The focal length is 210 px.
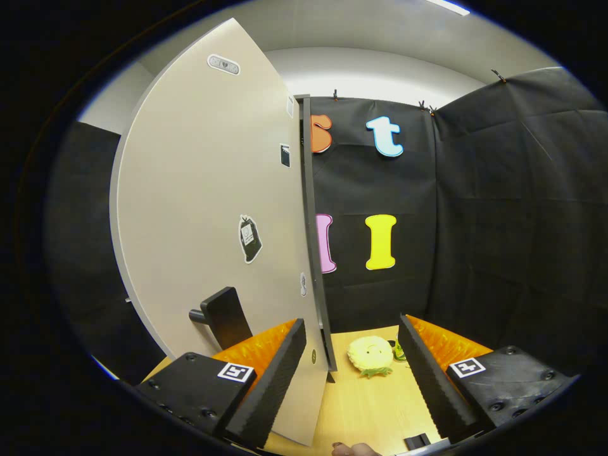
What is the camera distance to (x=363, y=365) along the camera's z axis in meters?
0.53

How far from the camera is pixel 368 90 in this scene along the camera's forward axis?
89.3 cm

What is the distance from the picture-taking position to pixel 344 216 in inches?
37.12

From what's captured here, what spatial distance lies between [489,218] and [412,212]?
389 millimetres

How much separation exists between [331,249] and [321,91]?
99.5 cm

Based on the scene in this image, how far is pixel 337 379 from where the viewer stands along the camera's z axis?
52.3 cm

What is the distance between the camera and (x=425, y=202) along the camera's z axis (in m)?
0.90

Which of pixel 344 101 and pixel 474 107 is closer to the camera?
pixel 474 107

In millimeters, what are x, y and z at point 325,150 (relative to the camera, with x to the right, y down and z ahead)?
(86, -425, 927)

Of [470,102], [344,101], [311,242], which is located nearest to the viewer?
[311,242]

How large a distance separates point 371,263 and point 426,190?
1.679 feet

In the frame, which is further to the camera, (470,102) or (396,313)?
(396,313)

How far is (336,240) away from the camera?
953 mm

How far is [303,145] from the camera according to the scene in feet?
1.34

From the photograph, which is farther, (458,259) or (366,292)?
(366,292)

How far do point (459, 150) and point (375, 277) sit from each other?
844 mm

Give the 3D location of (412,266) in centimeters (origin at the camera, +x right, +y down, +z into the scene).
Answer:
(54.5, 22.5, 93.4)

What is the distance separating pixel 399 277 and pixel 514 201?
2.285 ft

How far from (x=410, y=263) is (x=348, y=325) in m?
0.52

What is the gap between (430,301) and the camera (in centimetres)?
94.6

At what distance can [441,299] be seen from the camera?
34.01 inches

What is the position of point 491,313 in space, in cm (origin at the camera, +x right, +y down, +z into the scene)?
(74.4, 40.8, 51.8)

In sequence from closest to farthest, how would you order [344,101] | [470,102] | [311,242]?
[311,242] → [470,102] → [344,101]
